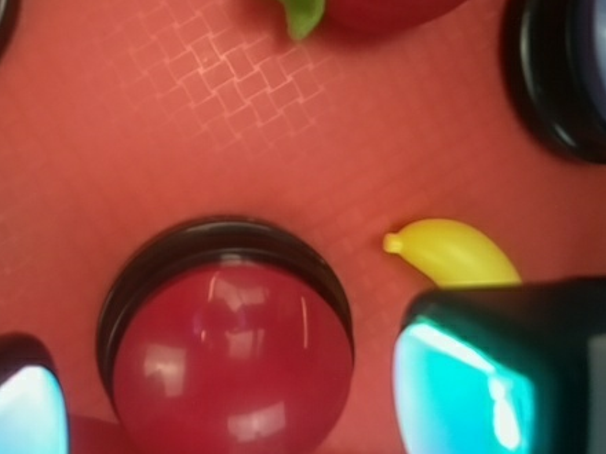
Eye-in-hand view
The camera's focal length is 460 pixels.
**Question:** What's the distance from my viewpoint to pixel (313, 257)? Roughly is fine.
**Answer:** 142 mm or so.

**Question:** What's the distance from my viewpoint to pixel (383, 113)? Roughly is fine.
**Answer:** 156 mm or so.

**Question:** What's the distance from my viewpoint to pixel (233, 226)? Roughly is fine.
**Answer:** 137 mm or so.

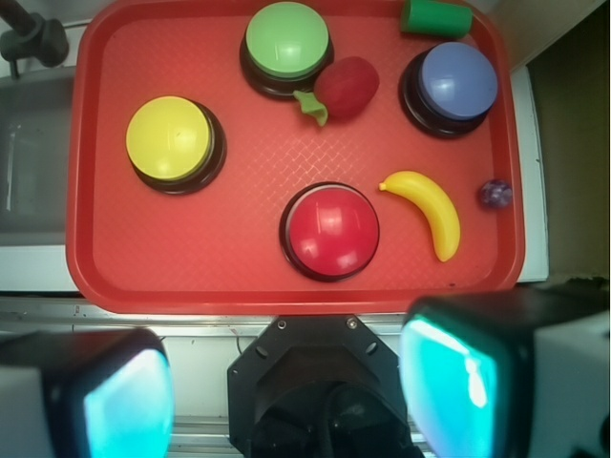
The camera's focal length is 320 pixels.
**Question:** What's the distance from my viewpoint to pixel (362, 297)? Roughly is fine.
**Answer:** 264 mm or so.

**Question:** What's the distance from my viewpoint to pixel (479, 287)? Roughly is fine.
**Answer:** 271 mm or so.

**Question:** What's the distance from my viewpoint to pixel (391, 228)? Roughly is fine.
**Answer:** 274 mm or so.

